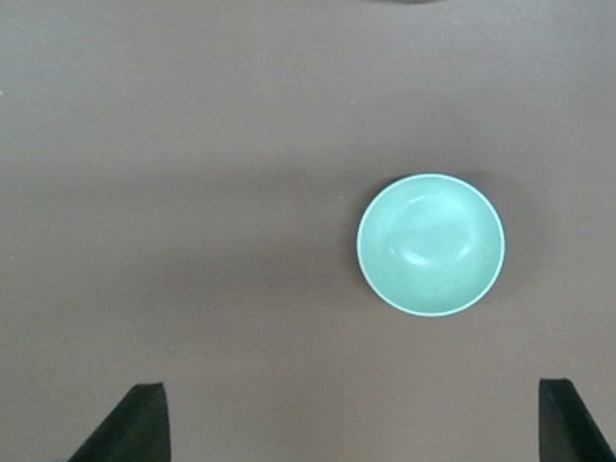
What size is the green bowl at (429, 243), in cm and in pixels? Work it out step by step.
Real size ≈ 13.8 cm
Edge pixels: (358, 245), (504, 245)
Size in the image = 504 - 358 = 146 px
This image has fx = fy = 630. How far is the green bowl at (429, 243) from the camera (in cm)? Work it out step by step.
Depth = focal length * real size / size in the image = 630 * 13.8 / 146 = 59.5 cm
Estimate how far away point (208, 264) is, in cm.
64.3
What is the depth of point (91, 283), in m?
0.65
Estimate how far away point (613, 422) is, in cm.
64.1
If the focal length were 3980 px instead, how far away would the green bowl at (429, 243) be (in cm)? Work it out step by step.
Depth = focal length * real size / size in the image = 3980 * 13.8 / 146 = 376.2 cm
